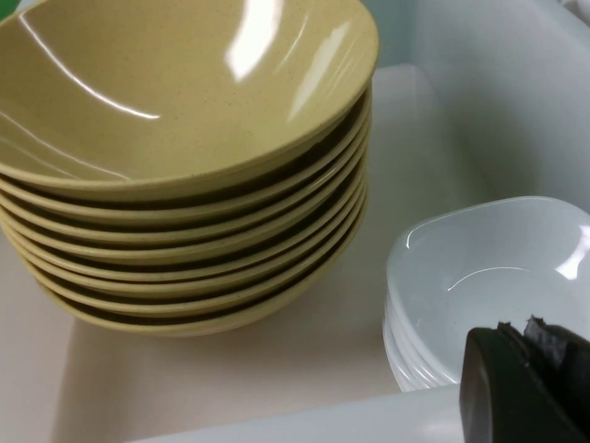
Prompt: Is the surface at [338, 162] at less than 180 mm from the camera?
1: Yes
2: No
Response: 2

Prompt: Give the depth of the surface at [299, 165] relative to the camera.
1: 76 mm
2: 168 mm
3: 251 mm
4: 113 mm
Response: 3

Prompt: How much distance separates the camera from the surface at [542, 285]?
1: 287 mm
2: 107 mm
3: 66 mm
4: 175 mm
Response: 1

Prompt: Distance, the surface at [435, 212] to the surface at [60, 272]?
1: 280 mm
2: 573 mm
3: 401 mm
4: 196 mm
Response: 1

Prompt: Who is nearer to the camera, the surface at [316, 23] or the surface at [60, 272]?
1: the surface at [316, 23]
2: the surface at [60, 272]
Response: 2

